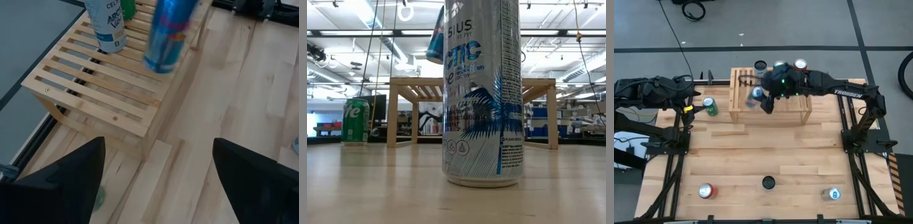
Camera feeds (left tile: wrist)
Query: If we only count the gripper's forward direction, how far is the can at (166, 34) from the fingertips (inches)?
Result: Roughly 6.8 inches
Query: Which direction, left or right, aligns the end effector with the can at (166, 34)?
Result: Right
